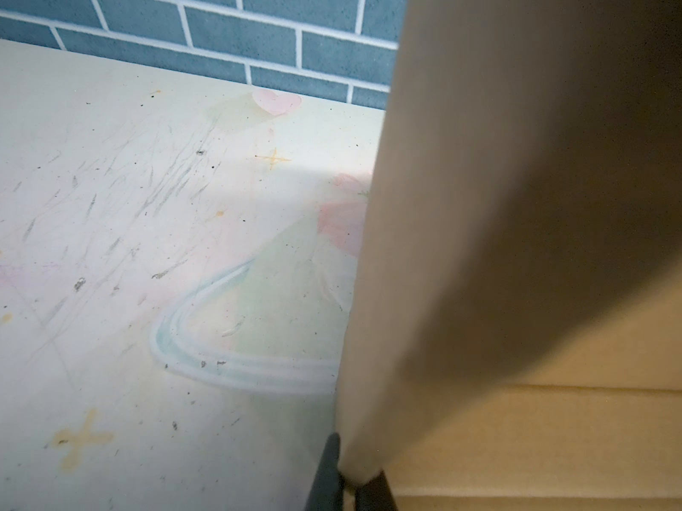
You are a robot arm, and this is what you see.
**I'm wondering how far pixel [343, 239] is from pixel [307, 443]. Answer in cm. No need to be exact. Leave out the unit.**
13

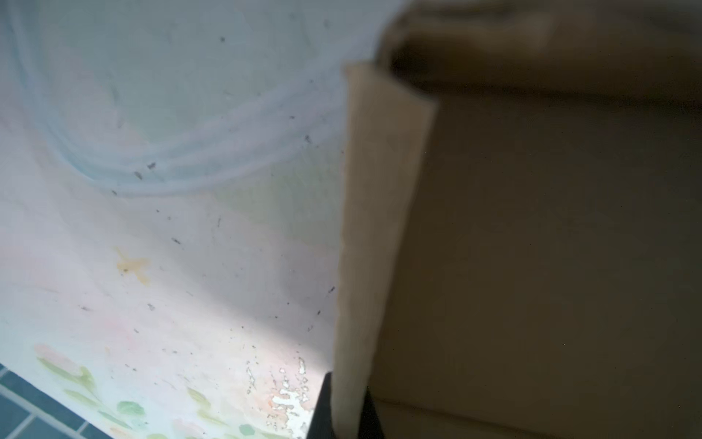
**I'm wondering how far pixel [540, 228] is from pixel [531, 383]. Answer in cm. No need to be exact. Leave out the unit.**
8

